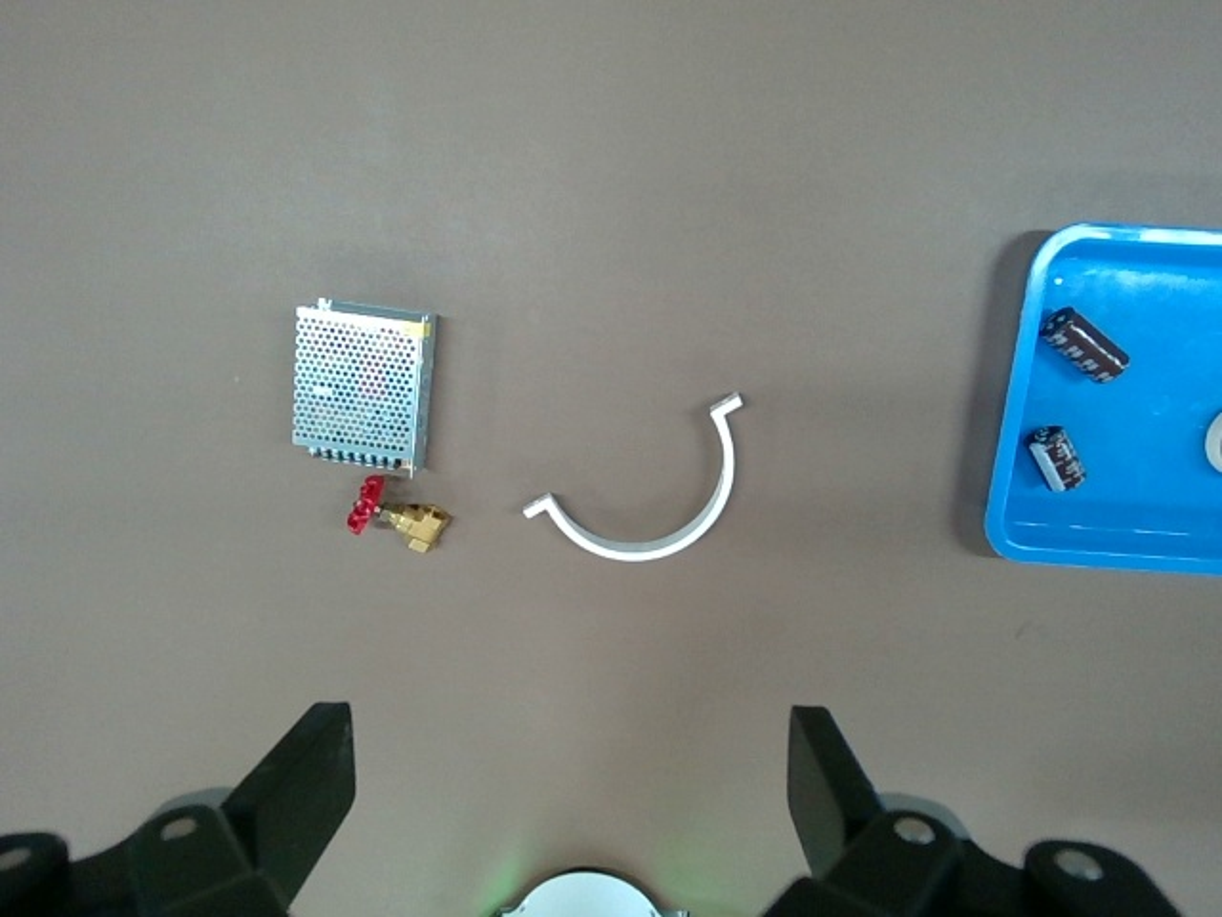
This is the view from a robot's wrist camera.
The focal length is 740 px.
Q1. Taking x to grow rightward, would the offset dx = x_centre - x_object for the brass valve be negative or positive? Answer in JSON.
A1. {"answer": "positive"}

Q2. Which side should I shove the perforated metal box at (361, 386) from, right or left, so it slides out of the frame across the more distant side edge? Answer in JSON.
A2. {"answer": "left"}

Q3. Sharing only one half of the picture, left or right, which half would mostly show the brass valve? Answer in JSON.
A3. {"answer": "left"}

